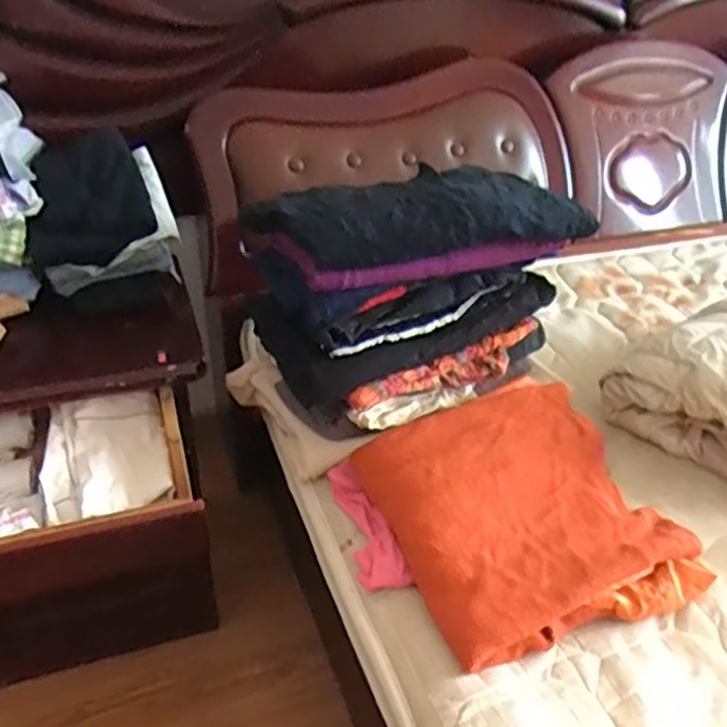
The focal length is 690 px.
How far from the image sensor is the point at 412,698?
0.62 m

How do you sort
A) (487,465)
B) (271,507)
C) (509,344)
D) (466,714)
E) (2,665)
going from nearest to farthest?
(466,714)
(487,465)
(509,344)
(2,665)
(271,507)

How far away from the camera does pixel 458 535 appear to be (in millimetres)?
707

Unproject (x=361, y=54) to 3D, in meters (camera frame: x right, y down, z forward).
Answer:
(-0.003, -0.615, 1.365)

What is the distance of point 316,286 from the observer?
755mm

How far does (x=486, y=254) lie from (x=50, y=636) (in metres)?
0.87

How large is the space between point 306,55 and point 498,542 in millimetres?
989

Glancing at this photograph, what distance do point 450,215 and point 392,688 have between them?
480mm

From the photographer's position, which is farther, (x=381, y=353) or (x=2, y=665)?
(x=2, y=665)

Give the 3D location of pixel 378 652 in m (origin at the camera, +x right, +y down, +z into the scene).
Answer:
(0.015, 0.283, 0.672)

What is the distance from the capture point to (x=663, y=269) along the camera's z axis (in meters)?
1.45

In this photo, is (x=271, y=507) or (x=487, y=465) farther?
(x=271, y=507)

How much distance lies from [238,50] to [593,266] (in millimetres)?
824

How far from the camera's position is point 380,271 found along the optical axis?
29.97 inches

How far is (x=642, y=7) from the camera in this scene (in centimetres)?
146.5

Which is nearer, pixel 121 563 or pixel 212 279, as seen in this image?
pixel 121 563

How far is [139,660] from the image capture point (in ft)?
3.79

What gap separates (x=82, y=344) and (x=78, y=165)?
253 mm

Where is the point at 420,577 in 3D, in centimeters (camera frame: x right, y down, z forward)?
(5.9, 21.9, 70.2)

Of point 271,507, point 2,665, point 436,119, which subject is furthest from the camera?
point 271,507

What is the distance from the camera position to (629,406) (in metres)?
0.94

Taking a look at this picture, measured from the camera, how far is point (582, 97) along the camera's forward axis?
1.39m

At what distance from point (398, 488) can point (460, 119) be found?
2.693 ft
